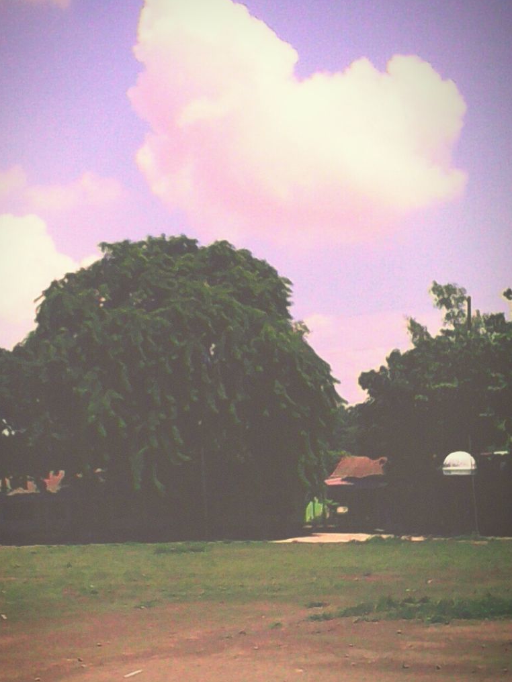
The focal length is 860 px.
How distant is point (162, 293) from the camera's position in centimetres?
4183

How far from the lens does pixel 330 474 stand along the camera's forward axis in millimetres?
59808

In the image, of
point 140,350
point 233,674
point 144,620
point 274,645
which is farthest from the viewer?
point 140,350

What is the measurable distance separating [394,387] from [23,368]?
17.7m

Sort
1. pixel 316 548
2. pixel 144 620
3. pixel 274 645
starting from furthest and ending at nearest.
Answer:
pixel 316 548, pixel 144 620, pixel 274 645

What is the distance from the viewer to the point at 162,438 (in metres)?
38.2

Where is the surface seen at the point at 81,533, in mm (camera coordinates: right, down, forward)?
(-8881, 9808, 43520)

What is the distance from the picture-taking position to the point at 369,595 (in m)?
17.1

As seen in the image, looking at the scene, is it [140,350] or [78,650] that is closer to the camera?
[78,650]

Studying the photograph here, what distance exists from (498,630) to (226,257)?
33471 mm

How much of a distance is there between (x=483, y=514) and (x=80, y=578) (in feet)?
84.1

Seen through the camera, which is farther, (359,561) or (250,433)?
(250,433)

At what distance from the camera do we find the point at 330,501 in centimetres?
5714

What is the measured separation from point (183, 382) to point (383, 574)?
64.3 feet

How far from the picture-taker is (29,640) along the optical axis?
43.1ft

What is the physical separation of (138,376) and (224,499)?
28.8 ft

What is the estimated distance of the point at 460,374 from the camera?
1594 inches

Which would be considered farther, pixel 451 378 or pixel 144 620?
pixel 451 378

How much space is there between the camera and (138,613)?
15.6 m

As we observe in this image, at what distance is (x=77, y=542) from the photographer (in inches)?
1623

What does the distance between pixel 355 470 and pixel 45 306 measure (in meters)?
25.4

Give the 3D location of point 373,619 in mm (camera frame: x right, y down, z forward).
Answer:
(1884, 4465, 13786)

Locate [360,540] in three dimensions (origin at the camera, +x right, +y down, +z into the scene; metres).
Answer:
(4.39, 8.39, 36.28)
